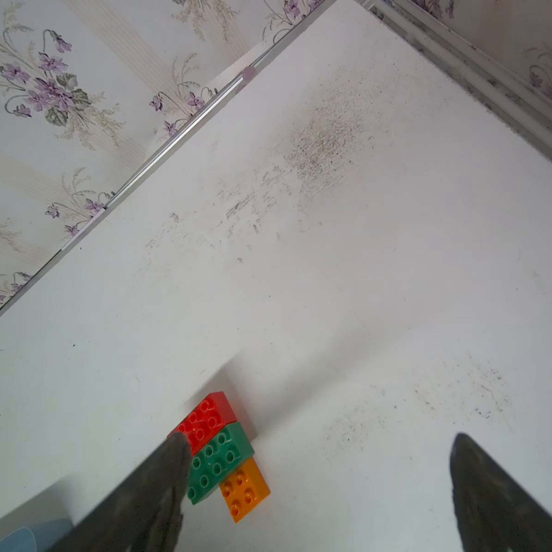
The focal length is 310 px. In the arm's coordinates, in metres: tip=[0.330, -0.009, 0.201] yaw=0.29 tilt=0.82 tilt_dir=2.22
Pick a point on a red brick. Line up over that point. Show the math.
Red brick: at (205, 421)
Where the gripper would land: (392, 401)
Error right in the picture ≈ -0.169 m
Error up in the picture ≈ -0.020 m
Picture right, in the arm's axes = (cos(yaw), sin(yaw)) = (cos(0.29), sin(0.29)) = (0.958, 0.286)
Picture up, in the arm's axes = (-sin(yaw), cos(yaw)) = (-0.286, 0.958)
Move = error right · picture right + error up · picture up = -0.169 · (0.958, 0.286) + (-0.020) · (-0.286, 0.958) = (-0.156, -0.067) m
Target = tip + move = (0.330, -0.009) + (-0.156, -0.067) = (0.174, -0.076) m
Distance to move = √((-0.156)² + (-0.067)²) = 0.170 m
Lined up already (within 0.02 m)? 0.170 ≥ 0.02, so no
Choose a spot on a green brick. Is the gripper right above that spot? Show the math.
Green brick: at (220, 461)
Where the gripper would land: (392, 401)
Error right in the picture ≈ -0.147 m
Error up in the picture ≈ -0.049 m
Picture right, in the arm's axes = (cos(yaw), sin(yaw)) = (cos(0.29), sin(0.29)) = (0.958, 0.286)
Picture up, in the arm's axes = (-sin(yaw), cos(yaw)) = (-0.286, 0.958)
Move = error right · picture right + error up · picture up = -0.147 · (0.958, 0.286) + (-0.049) · (-0.286, 0.958) = (-0.127, -0.089) m
Target = tip + move = (0.330, -0.009) + (-0.127, -0.089) = (0.203, -0.098) m
Distance to move = √((-0.127)² + (-0.089)²) = 0.155 m
Lined up (within 0.02 m)? 0.155 ≥ 0.02, so no
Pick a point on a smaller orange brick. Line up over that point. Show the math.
Smaller orange brick: at (246, 487)
Where the gripper would land: (392, 401)
Error right in the picture ≈ -0.132 m
Error up in the picture ≈ -0.071 m
Picture right, in the arm's axes = (cos(yaw), sin(yaw)) = (cos(0.29), sin(0.29)) = (0.958, 0.286)
Picture up, in the arm's axes = (-sin(yaw), cos(yaw)) = (-0.286, 0.958)
Move = error right · picture right + error up · picture up = -0.132 · (0.958, 0.286) + (-0.071) · (-0.286, 0.958) = (-0.106, -0.106) m
Target = tip + move = (0.330, -0.009) + (-0.106, -0.106) = (0.224, -0.115) m
Distance to move = √((-0.106)² + (-0.106)²) = 0.150 m
Lined up already (within 0.02 m)? 0.150 ≥ 0.02, so no
